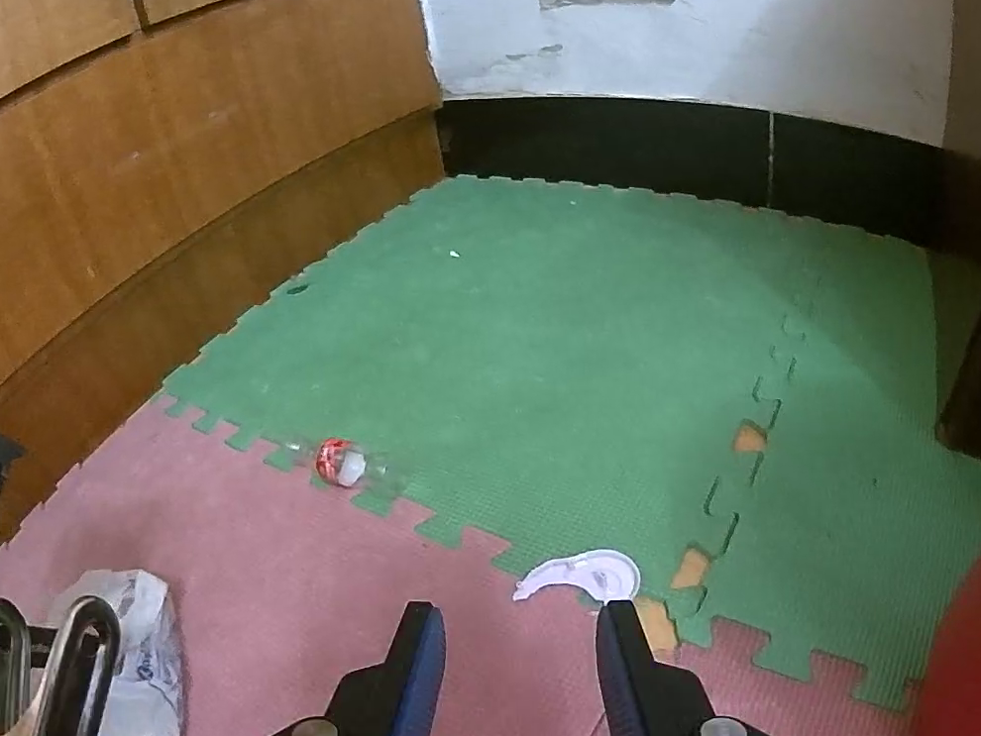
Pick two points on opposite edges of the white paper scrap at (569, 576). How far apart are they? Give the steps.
Actual size ≈ 6.6 cm
Endpoints: (524, 576), (640, 576)
Size in pixels = 640 − 524 = 116 px
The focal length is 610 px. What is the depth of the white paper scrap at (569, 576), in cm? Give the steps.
Depth = focal length × actual size ÷ size in pixels = 610 × 6.6 ÷ 116 = 34.7 cm
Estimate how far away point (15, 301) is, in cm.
37.0
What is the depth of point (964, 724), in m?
0.183
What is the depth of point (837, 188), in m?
0.588
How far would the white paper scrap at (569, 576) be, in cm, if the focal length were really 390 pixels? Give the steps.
Depth = focal length × actual size ÷ size in pixels = 390 × 6.6 ÷ 116 = 22.2 cm
